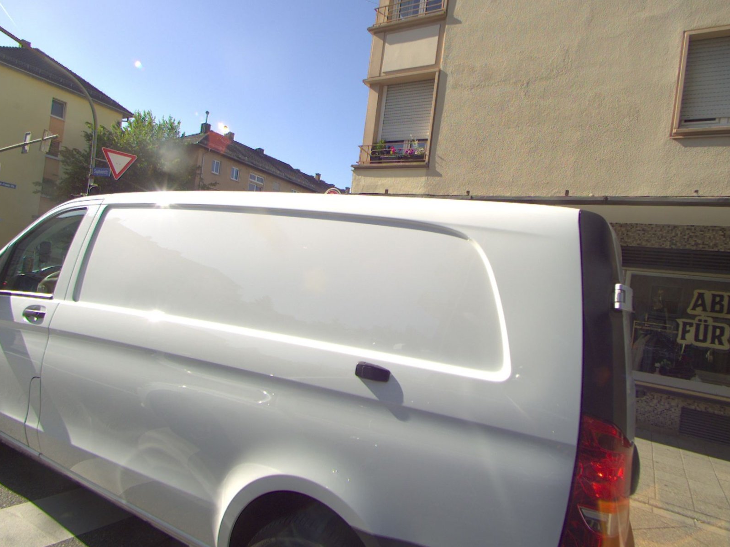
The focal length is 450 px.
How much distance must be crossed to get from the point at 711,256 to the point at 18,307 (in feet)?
25.3

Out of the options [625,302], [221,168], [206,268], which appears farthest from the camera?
[221,168]

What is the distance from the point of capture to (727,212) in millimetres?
5451

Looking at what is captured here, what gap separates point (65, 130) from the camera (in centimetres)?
3295

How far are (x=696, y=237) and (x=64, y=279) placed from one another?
287 inches

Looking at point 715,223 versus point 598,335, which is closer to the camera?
point 598,335

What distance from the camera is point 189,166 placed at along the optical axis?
43141 mm

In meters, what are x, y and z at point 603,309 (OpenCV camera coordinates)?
(0.67, 0.10, 1.25)

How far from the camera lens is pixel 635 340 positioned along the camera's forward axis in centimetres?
124

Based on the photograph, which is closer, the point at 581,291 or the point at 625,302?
the point at 581,291

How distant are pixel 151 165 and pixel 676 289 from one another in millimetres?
31195

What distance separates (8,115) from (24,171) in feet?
11.4

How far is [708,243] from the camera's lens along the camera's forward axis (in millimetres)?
6156

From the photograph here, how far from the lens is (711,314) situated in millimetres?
5960

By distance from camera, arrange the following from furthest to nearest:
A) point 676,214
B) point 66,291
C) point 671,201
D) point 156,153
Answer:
point 156,153 > point 676,214 > point 671,201 > point 66,291

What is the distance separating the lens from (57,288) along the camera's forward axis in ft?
8.15

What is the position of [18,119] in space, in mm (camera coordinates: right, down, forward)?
(-23218, -9866, 30532)

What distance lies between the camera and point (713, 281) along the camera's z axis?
644cm

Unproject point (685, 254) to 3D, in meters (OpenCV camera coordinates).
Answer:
(4.49, -0.25, 6.30)

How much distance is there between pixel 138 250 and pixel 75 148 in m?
38.2

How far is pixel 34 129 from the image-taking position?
31.4m

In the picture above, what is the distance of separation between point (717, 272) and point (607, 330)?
6069 mm

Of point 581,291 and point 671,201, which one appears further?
point 671,201
